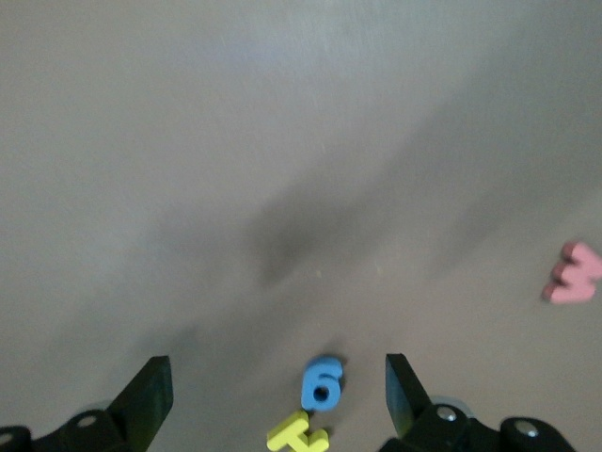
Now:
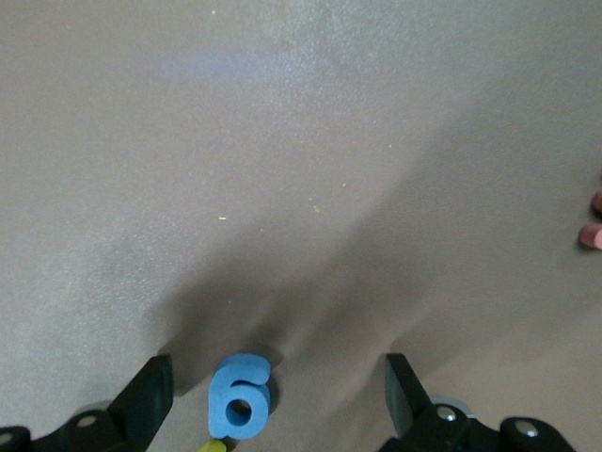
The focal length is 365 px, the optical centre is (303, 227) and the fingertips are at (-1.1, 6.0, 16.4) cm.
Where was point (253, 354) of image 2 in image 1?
[331, 357]
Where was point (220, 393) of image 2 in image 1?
[311, 381]
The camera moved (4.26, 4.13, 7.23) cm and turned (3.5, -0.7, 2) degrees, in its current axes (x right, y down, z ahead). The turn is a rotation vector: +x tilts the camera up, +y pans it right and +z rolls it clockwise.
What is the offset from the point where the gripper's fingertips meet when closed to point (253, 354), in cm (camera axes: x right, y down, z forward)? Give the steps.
Match in image 1: (331, 357)
Lens distortion: small
With the camera's turn undone = (331, 357) rotated by (-3.5, 0.7, -2) degrees = (341, 382)
Shift in x = 341 - 253 = 88 px
Pixels from centre = 341 - 303 = 38 px
Depth = (focal length * move right - pixels from centre * move ahead) / shift = (365 * 4.26 - 38 * 7.23) / 88 = (1554.9 - 274.74) / 88 = 1280.16 / 88 = 14.5 cm
Right of the camera = (x - centre x) * depth / focal length = (253 - 303) * 14.5 / 365 = -2.0 cm
Down from the camera = (y - centre y) * depth / focal length = (354 - 227) * 14.5 / 365 = 5.0 cm
Offset = (right, down, depth) - fingertips = (-2.0, 5.0, 14.5) - (-1.1, 6.0, 16.4) = (-0.9, -1.0, -1.9) cm
Would the fingertips close on that exact spot? maybe
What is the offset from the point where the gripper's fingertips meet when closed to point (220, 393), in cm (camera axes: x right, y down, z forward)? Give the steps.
Match in image 1: (311, 381)
Lens distortion: small
With the camera's turn undone = (311, 381) rotated by (-3.5, 0.7, -2) degrees = (322, 408)
Shift in x = 322 - 220 = 102 px
Pixels from centre = 322 - 303 = 19 px
Depth = (focal length * move right - pixels from centre * move ahead) / shift = (365 * 4.26 - 19 * 7.23) / 102 = (1554.9 - 137.37) / 102 = 1417.53 / 102 = 13.9 cm
Right of the camera = (x - centre x) * depth / focal length = (220 - 303) * 13.9 / 365 = -3.2 cm
Down from the camera = (y - centre y) * depth / focal length = (393 - 227) * 13.9 / 365 = 6.3 cm
Offset = (right, down, depth) - fingertips = (-3.2, 6.3, 13.9) - (-1.1, 6.0, 16.4) = (-2.1, 0.3, -2.5) cm
Would the fingertips close on that exact spot? maybe
